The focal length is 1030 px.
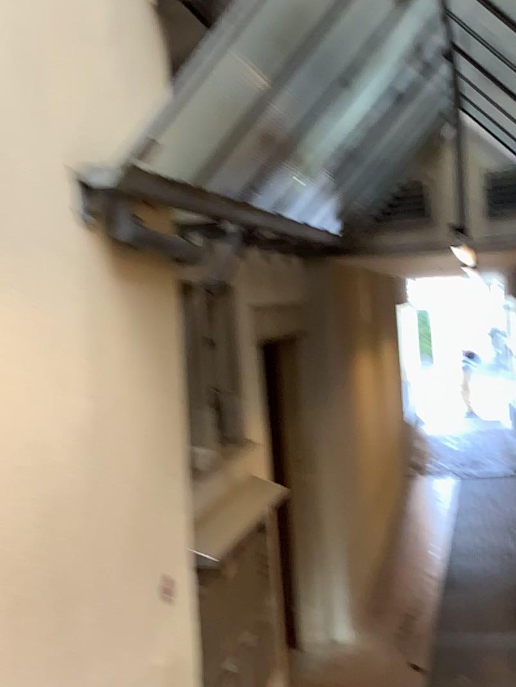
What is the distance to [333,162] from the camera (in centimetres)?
420

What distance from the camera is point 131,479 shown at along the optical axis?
9.56 feet

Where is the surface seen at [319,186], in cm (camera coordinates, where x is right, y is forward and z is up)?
(26, 435, 66)

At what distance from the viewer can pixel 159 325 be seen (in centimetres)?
322

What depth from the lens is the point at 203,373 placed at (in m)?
4.63

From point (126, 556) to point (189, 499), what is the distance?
2.06ft

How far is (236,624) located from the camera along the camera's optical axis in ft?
13.9

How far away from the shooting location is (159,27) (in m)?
3.25

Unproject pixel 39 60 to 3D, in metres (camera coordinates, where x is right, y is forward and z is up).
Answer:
(-0.51, 2.47, 0.66)

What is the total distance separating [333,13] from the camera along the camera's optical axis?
10.2 ft

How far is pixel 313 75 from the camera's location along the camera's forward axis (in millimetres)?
3365

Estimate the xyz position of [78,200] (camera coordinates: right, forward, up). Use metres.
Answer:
(-0.45, 2.65, 0.36)

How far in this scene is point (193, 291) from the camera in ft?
15.1
